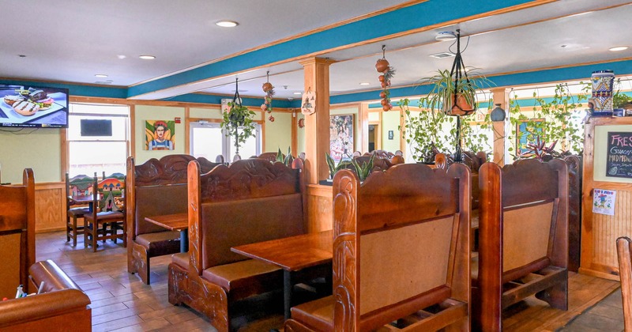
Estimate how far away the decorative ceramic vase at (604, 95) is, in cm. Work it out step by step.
Edge pixels: (602, 70), (602, 116)
Real span ≈ 40.1 cm
Span in the image = 116 - 70 = 46 px
Focal length ≈ 430 px
Distance = focal length * real span / span in the image = 430 * 40.1 / 46 = 374.8 cm
